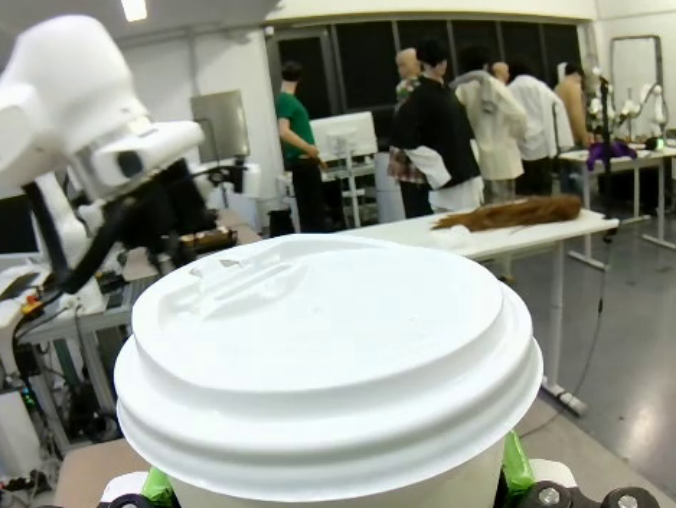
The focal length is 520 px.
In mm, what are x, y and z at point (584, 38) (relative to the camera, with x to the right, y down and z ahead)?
(3867, -3390, 7125)

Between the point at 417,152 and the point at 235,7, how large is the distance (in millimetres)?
3282

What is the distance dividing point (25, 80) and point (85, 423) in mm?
2033

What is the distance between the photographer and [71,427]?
2.010 metres

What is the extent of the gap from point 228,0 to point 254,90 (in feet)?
5.333

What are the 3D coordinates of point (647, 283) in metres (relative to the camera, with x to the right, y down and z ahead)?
(2.295, 0.188, 3.415)

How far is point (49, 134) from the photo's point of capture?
40.0 cm

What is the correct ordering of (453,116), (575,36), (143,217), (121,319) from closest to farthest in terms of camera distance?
(143,217)
(121,319)
(453,116)
(575,36)

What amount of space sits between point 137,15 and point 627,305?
15.828ft

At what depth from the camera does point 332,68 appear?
21.559 feet

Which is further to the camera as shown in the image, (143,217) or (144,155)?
(143,217)

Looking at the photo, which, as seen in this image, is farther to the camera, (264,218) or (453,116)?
(264,218)

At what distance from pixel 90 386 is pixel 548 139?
4109 mm

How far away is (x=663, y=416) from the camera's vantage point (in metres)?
1.999

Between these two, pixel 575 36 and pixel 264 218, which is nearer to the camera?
pixel 264 218

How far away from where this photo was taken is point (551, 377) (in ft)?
8.050

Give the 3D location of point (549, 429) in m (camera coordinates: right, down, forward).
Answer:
(0.958, 0.768, 2.132)

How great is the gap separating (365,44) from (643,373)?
5.591 meters

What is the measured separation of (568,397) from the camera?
227.5 centimetres

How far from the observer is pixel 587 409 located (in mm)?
2206

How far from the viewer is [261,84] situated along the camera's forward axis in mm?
6298

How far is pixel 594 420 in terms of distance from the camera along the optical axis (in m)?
2.102

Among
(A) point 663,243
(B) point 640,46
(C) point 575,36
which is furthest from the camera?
(C) point 575,36
